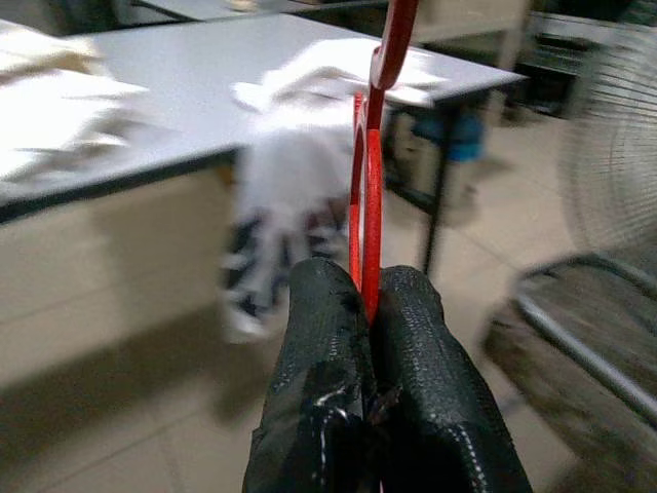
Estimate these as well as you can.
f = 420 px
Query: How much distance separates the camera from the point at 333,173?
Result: 43.2 centimeters or so.
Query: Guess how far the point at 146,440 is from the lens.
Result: I'd estimate 87.9 centimeters.
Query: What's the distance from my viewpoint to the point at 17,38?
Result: 42.0 centimeters from the camera.
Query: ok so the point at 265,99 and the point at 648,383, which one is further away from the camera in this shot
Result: The point at 648,383 is further away.
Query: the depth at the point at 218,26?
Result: The point at 218,26 sits about 88.6 centimeters away.
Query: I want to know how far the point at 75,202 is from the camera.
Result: Approximately 33.0 centimeters.
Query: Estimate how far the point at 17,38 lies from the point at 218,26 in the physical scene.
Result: It's about 54.1 centimeters.
